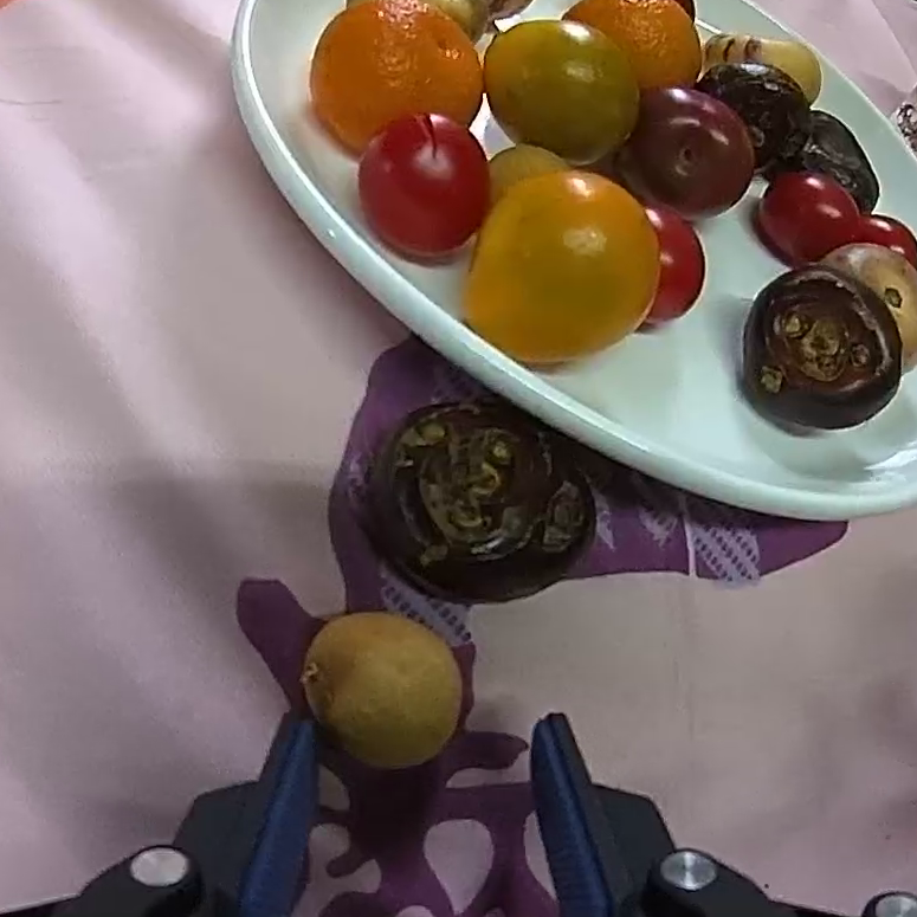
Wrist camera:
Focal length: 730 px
**In OpenGL-style texture coordinates with v = 0 at the bottom of the image, which has the smaller v, the small tan fruit at (378, 679) or the orange citrus fruit at (385, 59)?
[1] the small tan fruit
[2] the orange citrus fruit**
[1]

**For an observer opposite the camera and looking at it, does the small tan fruit at (378, 679) appear to the left of the dark fruit at (819, 337)?
[1] no
[2] yes**
[1]

**Suppose a gust pushed the small tan fruit at (378, 679) leftward in the camera's view. Would that bring it nearer to the dark fruit at (819, 337) side to side?
[1] yes
[2] no**
[2]

**Would the white plate at (660, 401) be left of centre in a horizontally flipped copy of this image?
[1] yes
[2] no**
[1]

**If the white plate at (660, 401) were slid straight up to the top edge of the photo, would it still be in the right half?
[1] no
[2] yes**
[2]

